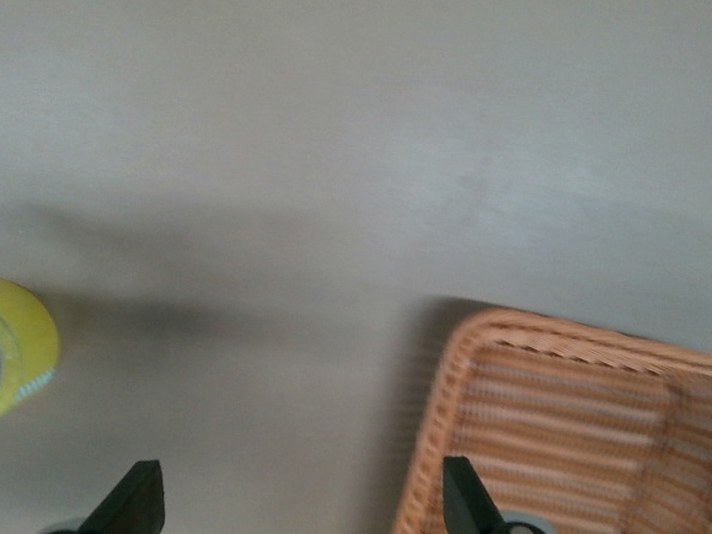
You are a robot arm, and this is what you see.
Moving forward 5.1 inches along where it's aimed, does the hand stay short of the translucent yellow tape roll?
Answer: yes
How far is the translucent yellow tape roll from the tool's pointing line, up or down, in the wrist camera image (inches)? Reply in plain English.
Answer: You need 0.7 inches up.
Where does the translucent yellow tape roll sit, left or right, with respect to the gripper? Reply in plain English.
Answer: Going by the photo, left.
